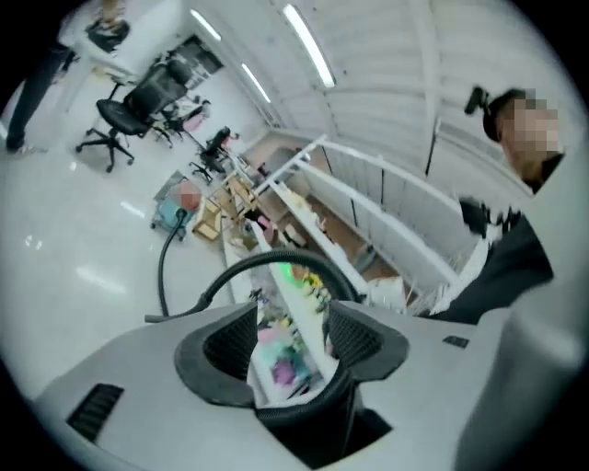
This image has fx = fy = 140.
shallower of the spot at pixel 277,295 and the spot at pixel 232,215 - the spot at pixel 277,295
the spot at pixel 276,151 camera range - 2.59 meters
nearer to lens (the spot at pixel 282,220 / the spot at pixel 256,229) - the spot at pixel 256,229
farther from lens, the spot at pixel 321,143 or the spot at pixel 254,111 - the spot at pixel 254,111
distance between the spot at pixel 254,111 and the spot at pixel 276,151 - 3.54 meters
